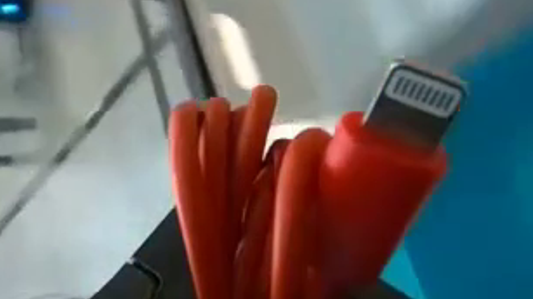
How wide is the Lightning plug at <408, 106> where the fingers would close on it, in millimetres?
13mm

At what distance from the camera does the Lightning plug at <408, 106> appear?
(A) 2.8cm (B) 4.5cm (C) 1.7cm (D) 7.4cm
(D)

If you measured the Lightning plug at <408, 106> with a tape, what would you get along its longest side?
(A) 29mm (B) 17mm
(A)

